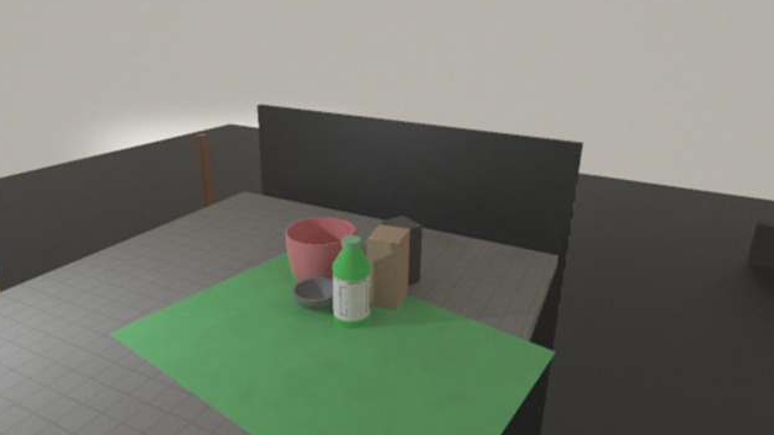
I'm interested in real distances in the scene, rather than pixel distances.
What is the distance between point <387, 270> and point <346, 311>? 0.099 m
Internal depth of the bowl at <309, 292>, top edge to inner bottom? 0.031 m
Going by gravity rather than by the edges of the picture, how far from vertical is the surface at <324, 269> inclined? 8°
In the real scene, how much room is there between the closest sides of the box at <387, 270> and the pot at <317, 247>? 0.066 m
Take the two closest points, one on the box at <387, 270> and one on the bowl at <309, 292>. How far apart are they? 0.048 m
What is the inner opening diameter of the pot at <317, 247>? 0.131 m
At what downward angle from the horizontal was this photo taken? 22°
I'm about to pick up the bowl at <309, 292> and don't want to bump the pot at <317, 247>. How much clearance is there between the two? 0.023 m
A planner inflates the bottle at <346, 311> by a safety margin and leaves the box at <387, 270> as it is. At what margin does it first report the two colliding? 0.020 m
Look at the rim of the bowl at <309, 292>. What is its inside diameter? 0.073 m
